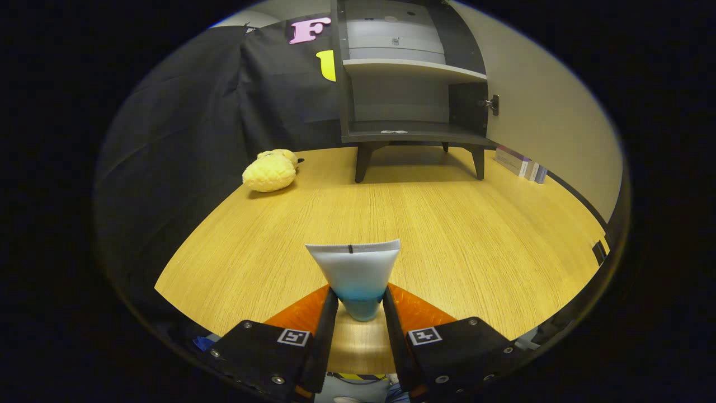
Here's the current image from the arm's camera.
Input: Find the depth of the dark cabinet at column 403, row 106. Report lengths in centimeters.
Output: Roughly 48.9 cm.
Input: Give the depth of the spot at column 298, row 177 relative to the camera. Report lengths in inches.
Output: About 18.1 in.
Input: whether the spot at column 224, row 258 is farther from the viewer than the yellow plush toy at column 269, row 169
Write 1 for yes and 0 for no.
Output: 0
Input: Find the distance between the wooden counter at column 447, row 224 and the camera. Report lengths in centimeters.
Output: Somewhere near 26.7 cm.
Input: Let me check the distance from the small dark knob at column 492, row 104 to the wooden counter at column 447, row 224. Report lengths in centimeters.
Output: I get 32.0 cm.
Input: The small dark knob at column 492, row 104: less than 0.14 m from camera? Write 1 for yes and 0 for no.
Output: 0
